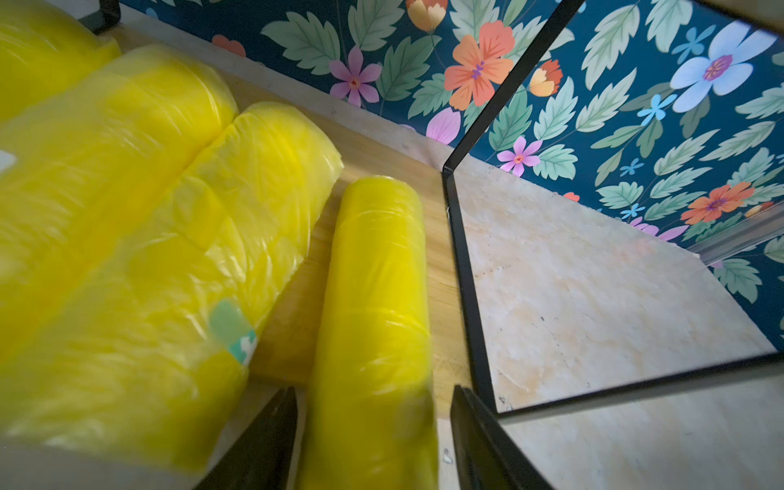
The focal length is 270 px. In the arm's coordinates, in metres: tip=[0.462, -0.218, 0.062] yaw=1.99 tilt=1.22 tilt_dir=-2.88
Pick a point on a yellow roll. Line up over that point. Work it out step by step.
Yellow roll: at (378, 297)
Spot straight below the gripper: (379, 401)
Gap right in the picture: about -0.005 m
Gap up in the picture: about 0.033 m
Picture right, in the arm's axes = (cos(yaw), sin(yaw)) = (cos(1.99), sin(1.99)) = (-0.407, 0.913)
Picture up, in the arm's axes = (-sin(yaw), cos(yaw)) = (-0.913, -0.407)
Move = gap right * picture right + gap up * picture up = -0.005 * (-0.407, 0.913) + 0.033 * (-0.913, -0.407) = (-0.028, -0.018) m
Goal = tip + move = (0.462, -0.218) + (-0.028, -0.018) = (0.434, -0.236) m
Distance to move = sqrt((-0.028)^2 + (-0.018)^2) = 0.033 m
Lined up to begin with (within 0.02 m)? 0.033 >= 0.02, so no
